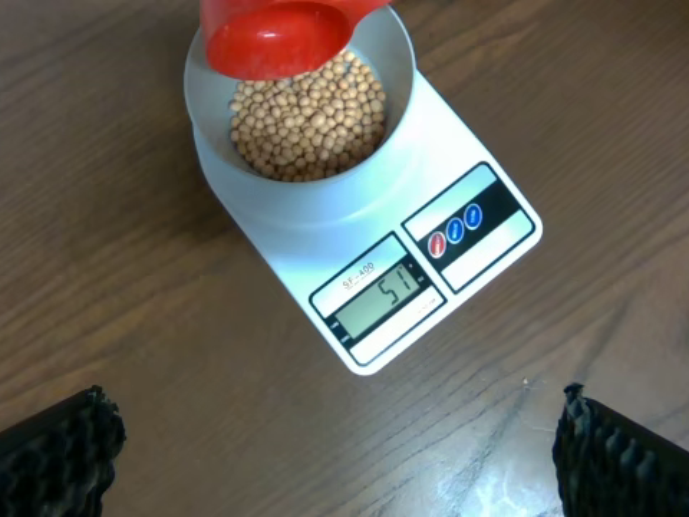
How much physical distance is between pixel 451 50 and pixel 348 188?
0.466 ft

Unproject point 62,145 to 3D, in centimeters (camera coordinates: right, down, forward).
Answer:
(-20.0, -8.0, 32.6)

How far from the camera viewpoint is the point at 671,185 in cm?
30.8

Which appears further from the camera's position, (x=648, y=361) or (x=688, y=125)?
(x=688, y=125)

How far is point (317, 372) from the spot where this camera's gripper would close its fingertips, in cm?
20.7

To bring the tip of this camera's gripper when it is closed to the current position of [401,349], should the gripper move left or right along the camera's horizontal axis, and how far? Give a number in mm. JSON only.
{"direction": "right", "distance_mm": 36}

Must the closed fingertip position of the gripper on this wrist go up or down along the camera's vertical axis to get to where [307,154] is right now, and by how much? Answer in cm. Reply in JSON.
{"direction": "up", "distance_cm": 9.2}

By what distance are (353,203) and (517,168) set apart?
12.0 centimetres

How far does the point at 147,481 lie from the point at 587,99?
0.384m

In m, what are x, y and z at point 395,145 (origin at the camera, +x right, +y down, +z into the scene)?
(0.030, -0.067, 0.278)

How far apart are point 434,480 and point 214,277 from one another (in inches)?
7.44

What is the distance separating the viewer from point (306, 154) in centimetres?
26.0

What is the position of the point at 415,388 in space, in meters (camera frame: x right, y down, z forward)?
(0.045, 0.082, 0.294)

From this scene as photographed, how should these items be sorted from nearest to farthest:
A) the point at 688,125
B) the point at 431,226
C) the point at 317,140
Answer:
1. the point at 317,140
2. the point at 431,226
3. the point at 688,125

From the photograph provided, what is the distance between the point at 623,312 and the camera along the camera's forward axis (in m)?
0.297

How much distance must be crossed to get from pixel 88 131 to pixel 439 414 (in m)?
0.307

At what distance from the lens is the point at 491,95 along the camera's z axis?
0.321 metres

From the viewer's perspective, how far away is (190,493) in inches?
11.37

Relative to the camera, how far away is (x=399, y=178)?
0.945 feet

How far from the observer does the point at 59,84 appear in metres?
0.333

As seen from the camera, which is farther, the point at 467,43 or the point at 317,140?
the point at 467,43

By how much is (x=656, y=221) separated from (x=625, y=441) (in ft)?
0.924

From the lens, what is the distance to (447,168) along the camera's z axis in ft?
0.956

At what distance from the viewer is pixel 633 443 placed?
0.076 meters

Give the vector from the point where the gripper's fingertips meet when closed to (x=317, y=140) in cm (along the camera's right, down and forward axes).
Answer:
(-1.3, -10.0, 16.7)

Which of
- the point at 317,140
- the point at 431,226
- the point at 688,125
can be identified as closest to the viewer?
the point at 317,140

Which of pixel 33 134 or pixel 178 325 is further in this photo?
pixel 33 134
